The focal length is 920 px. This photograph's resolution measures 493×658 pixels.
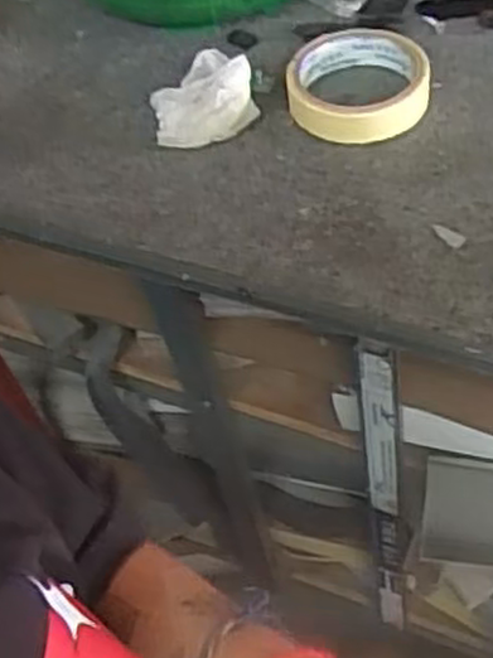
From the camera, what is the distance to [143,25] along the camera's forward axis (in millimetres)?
664

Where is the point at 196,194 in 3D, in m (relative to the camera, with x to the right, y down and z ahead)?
(-0.030, -0.081, 0.566)

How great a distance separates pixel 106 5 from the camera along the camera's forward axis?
2.140 ft

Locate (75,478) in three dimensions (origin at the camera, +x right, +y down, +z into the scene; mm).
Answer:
(-74, 65, 406)

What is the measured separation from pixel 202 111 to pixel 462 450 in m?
0.304

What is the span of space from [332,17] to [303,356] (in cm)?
24.4

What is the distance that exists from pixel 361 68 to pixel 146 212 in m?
0.182

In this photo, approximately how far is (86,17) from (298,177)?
0.229 metres

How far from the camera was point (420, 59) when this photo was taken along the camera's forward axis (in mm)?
597

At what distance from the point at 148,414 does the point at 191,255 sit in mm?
468

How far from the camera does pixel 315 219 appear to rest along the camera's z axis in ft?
1.772

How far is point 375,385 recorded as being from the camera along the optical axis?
61.1cm

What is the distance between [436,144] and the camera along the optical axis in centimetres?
57.2

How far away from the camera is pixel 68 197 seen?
57.6 cm

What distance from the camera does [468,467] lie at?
64.8cm

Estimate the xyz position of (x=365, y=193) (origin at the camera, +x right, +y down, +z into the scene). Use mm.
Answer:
(71, -81, 549)

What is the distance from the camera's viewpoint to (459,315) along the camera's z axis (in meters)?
0.486

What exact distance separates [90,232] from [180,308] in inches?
5.49
